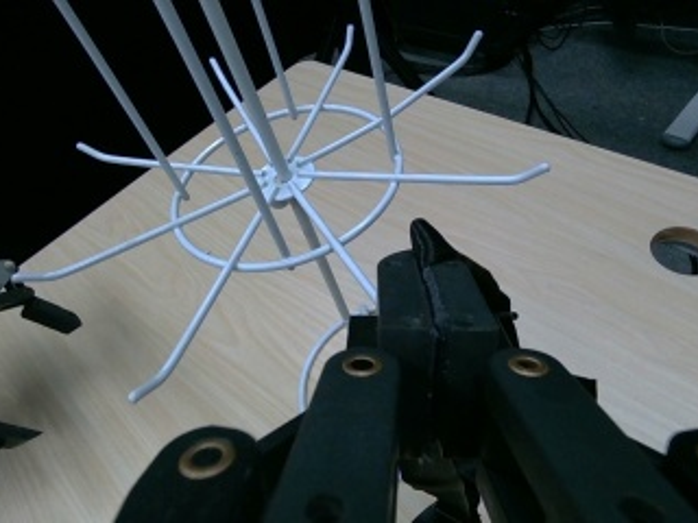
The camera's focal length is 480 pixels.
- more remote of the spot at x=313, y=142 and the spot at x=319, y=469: The spot at x=313, y=142.
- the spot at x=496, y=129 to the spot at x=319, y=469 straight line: 500 millimetres.
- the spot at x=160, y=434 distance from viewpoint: 372 millimetres.
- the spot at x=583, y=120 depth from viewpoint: 1350 millimetres.
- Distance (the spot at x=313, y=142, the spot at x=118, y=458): 371 millimetres.
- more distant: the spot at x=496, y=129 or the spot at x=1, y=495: The spot at x=496, y=129.
